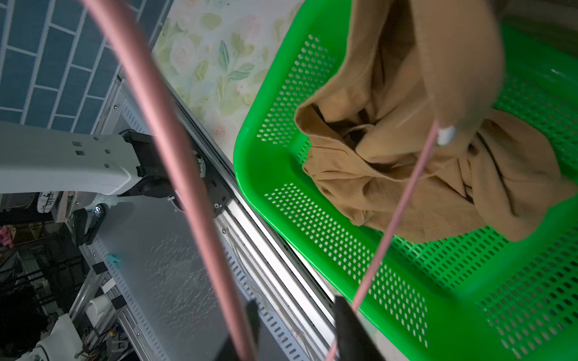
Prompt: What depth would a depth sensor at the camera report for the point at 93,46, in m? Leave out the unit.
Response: 0.444

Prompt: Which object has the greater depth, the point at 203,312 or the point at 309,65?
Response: point at 203,312

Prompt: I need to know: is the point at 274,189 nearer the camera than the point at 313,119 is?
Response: No

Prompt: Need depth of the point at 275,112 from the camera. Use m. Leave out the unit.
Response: 0.283

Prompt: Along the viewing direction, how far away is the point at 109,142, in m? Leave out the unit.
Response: 0.284

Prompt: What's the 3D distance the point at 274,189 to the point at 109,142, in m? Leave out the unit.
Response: 0.220

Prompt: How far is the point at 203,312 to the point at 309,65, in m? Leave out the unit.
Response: 0.501

